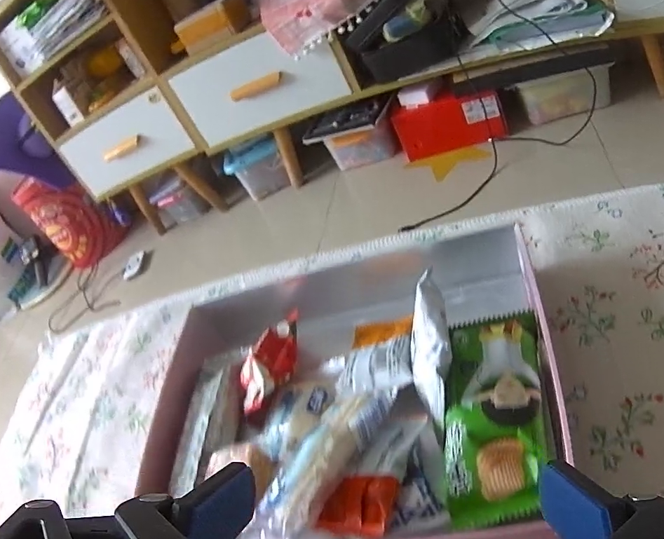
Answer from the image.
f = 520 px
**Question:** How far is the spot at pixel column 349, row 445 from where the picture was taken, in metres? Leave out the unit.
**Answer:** 0.237

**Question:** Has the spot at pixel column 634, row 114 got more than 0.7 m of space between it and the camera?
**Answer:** Yes

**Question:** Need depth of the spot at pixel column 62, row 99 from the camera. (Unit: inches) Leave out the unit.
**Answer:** 42.0

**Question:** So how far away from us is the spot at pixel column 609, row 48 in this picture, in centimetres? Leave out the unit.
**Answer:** 81.0

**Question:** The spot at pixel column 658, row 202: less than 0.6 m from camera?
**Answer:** Yes

